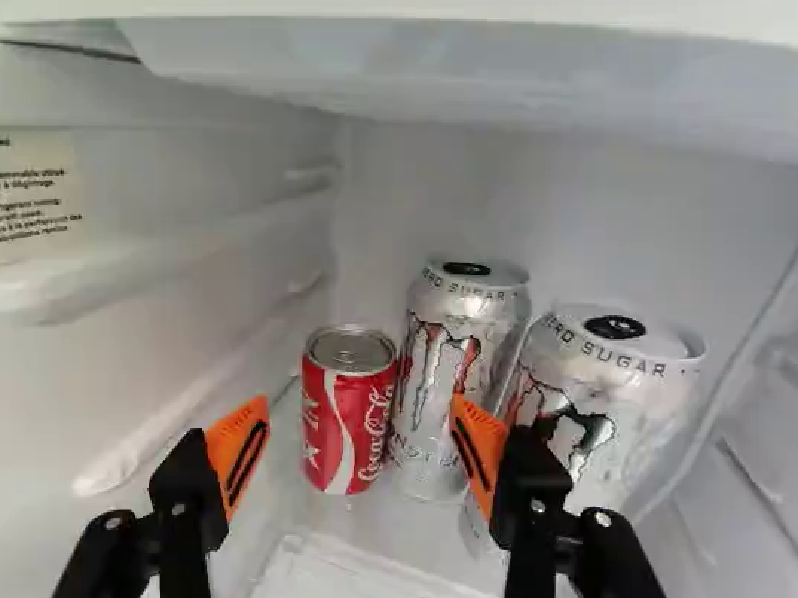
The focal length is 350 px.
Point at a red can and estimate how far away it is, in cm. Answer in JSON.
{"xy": [348, 415], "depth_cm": 19.8}
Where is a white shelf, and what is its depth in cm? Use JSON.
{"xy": [434, 67], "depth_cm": 7.2}
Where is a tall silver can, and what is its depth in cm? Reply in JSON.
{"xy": [431, 403], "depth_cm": 18.5}
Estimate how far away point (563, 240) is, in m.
0.29
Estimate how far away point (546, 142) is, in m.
0.27
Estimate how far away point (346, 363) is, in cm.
19.5
